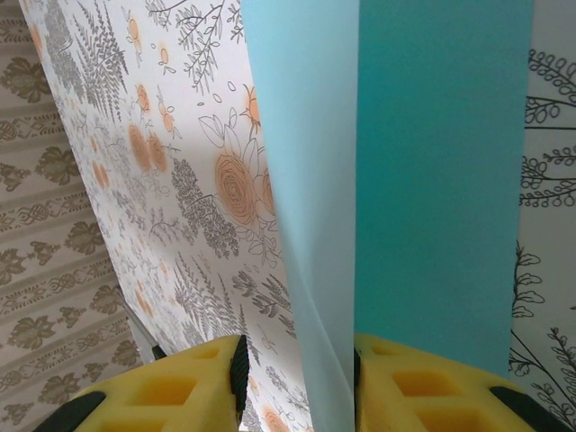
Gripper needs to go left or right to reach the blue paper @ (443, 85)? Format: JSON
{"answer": "right"}
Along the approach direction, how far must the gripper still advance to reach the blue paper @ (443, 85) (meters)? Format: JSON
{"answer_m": 0.024}
